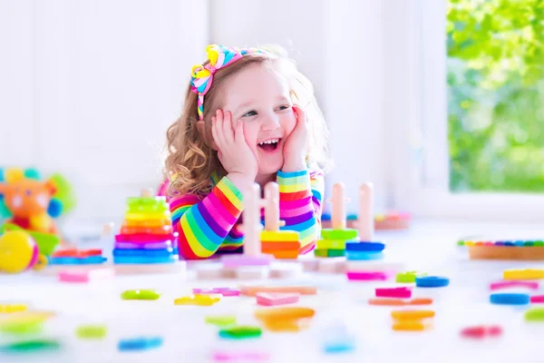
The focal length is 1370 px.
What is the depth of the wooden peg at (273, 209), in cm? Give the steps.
Edges: (272, 181), (274, 231)
Physical span ~ 6.2 cm
Apparent span = sqrt((274 - 272)**2 + (231 - 181)**2) = 50 px
Distance from the camera = focal length * physical span / apparent span = 1370 * 6.2 / 50 = 169.9 cm
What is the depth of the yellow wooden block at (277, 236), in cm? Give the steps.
Edges: (260, 236), (298, 236)
Physical span ~ 4.9 cm
Apparent span = 298 - 260 = 38 px
Distance from the camera = focal length * physical span / apparent span = 1370 * 4.9 / 38 = 176.7 cm
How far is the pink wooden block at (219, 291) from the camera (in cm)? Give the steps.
Edges: (192, 291), (240, 291)
Physical span ~ 5.4 cm
Apparent span = 240 - 192 = 48 px
Distance from the camera = focal length * physical span / apparent span = 1370 * 5.4 / 48 = 154.1 cm
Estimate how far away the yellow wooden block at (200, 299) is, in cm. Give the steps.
Edges: (174, 299), (219, 300)
Physical span ~ 4.9 cm
Apparent span = sqrt((219 - 174)**2 + (300 - 299)**2) = 45 px
Distance from the camera = focal length * physical span / apparent span = 1370 * 4.9 / 45 = 149.2 cm
